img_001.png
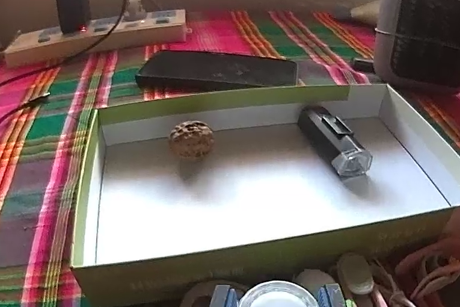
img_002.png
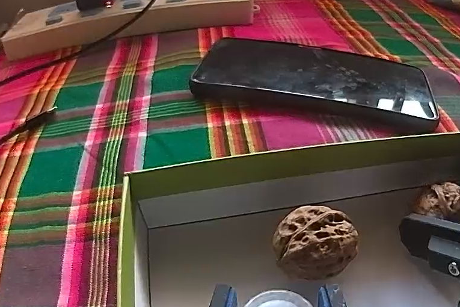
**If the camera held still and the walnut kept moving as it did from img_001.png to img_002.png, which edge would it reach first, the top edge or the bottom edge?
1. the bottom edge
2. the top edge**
1

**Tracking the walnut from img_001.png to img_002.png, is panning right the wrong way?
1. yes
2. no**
2

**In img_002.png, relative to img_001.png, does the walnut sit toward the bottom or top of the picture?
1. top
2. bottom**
2

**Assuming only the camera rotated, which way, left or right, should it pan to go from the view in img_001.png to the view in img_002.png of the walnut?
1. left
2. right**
1

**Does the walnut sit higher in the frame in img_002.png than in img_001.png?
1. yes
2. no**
2

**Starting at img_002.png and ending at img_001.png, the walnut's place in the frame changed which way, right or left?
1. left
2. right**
1

